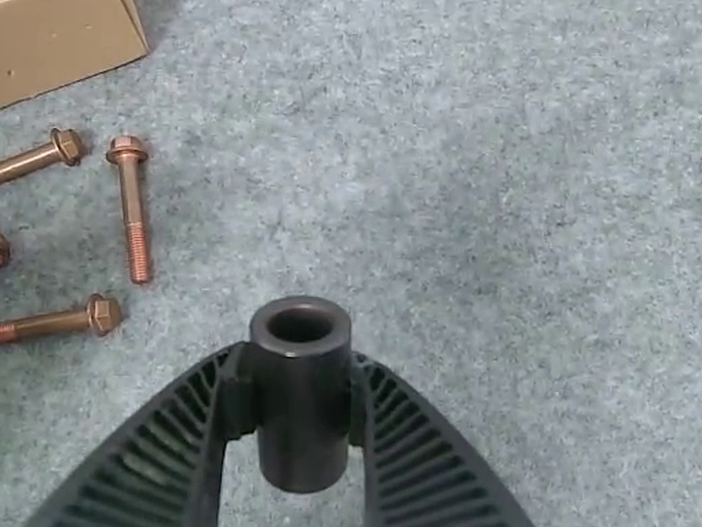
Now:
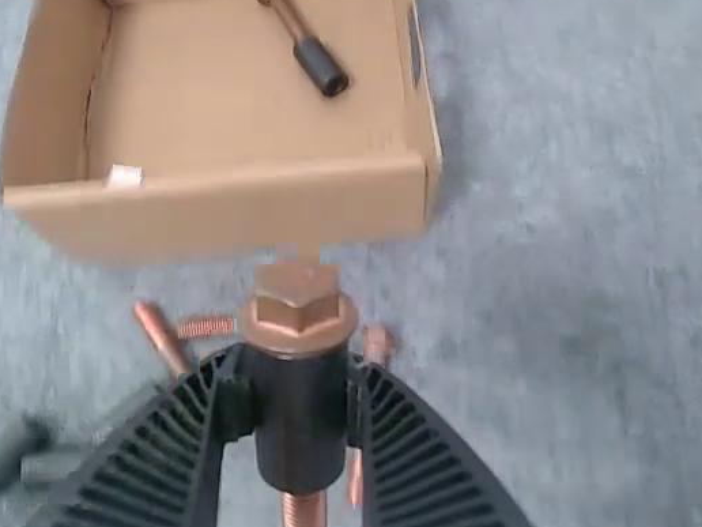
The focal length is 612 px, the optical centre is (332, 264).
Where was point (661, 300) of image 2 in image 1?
[356, 63]
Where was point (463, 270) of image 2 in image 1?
[193, 79]
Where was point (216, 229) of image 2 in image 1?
out of view
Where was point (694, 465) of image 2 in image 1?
[399, 178]
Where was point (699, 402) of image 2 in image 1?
[396, 132]
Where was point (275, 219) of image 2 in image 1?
out of view
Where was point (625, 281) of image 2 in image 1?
[326, 55]
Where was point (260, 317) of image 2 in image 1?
moved
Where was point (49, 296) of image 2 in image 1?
out of view
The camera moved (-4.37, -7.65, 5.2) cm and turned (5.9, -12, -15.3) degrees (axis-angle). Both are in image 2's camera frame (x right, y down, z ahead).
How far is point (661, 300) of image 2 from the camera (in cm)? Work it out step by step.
Match in image 1: (356, 63)
Lens distortion: small
With the camera's turn undone = (356, 63) rotated by (-5.9, 12, 15.3) degrees = (529, 155)
Shift in y = 155 − 300 = -145 px
Pixels from centre = 155 − 264 = -109 px
Depth = (focal length × move down − pixels from centre × move ahead) / shift = (612 × (-7.65) − (-109) × 5.2) / (-145) = (-4681.8 − (-566.8)) / (-145) = -4115 / (-145) = 28.4 cm
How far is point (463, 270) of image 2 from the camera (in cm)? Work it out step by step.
Match in image 1: (193, 79)
Lens distortion: small
With the camera's turn undone = (193, 79) rotated by (-5.9, 12, 15.3) degrees = (367, 136)
Shift in y = 136 − 270 = -134 px
Pixels from centre = 136 − 264 = -128 px
Depth = (focal length × move down − pixels from centre × move ahead) / shift = (612 × (-7.65) − (-128) × 5.2) / (-134) = (-4681.8 − (-665.6)) / (-134) = -4016.2 / (-134) = 30.0 cm
